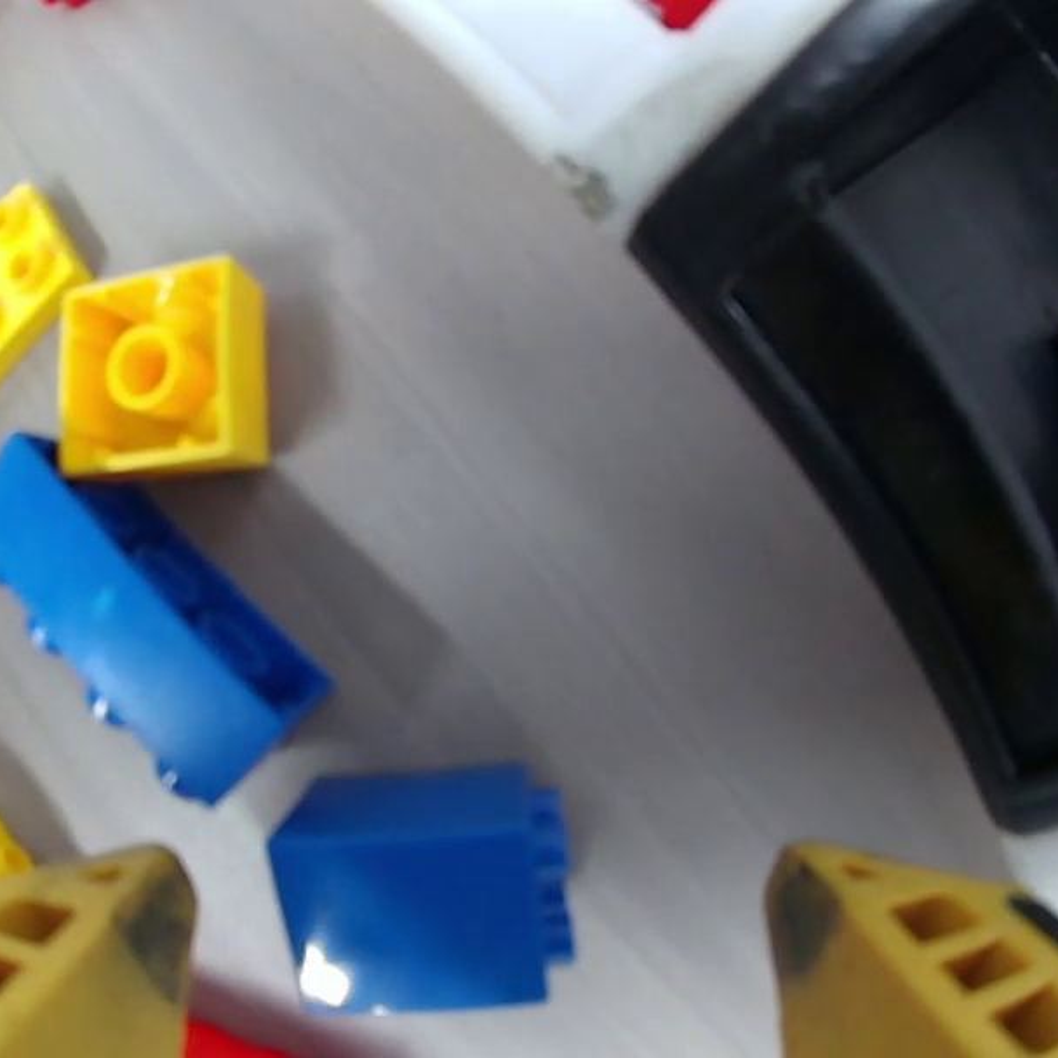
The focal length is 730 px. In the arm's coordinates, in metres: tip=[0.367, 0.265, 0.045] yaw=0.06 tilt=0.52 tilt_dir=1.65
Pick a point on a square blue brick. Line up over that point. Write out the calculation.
Square blue brick: pixel (425, 888)
Spot straight below the gripper: (504, 890)
Gap right in the picture ≈ -0.011 m
Gap up in the picture ≈ 0.000 m
Picture right, in the arm's axes = (cos(yaw), sin(yaw)) = (cos(0.06), sin(0.06)) = (0.998, 0.060)
Picture up, in the arm's axes = (-sin(yaw), cos(yaw)) = (-0.060, 0.998)
Move = gap right · picture right + gap up · picture up = -0.011 · (0.998, 0.060) + 0.000 · (-0.060, 0.998) = (-0.011, -0.001) m
Goal = tip + move = (0.367, 0.265) + (-0.011, -0.001) = (0.356, 0.264) m
Length of the move = √((-0.011)² + (-0.001)²) = 0.011 m
Lined up to begin with (within 0.02 m)? 0.011 < 0.02, so yes
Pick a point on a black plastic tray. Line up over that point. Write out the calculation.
Black plastic tray: pixel (879, 521)
Spot straight below the gripper: (504, 890)
Gap right in the picture ≈ 0.053 m
Gap up in the picture ≈ 0.050 m
Picture right, in the arm's axes = (cos(yaw), sin(yaw)) = (cos(0.06), sin(0.06)) = (0.998, 0.060)
Picture up, in the arm's axes = (-sin(yaw), cos(yaw)) = (-0.060, 0.998)
Move = gap right · picture right + gap up · picture up = 0.053 · (0.998, 0.060) + 0.050 · (-0.060, 0.998) = (0.050, 0.053) m
Goal = tip + move = (0.367, 0.265) + (0.050, 0.053) = (0.417, 0.318) m
Length of the move = √(0.050² + 0.053²) = 0.073 m
Lined up to begin with (within 0.02 m)? 0.073 ≥ 0.02, so no
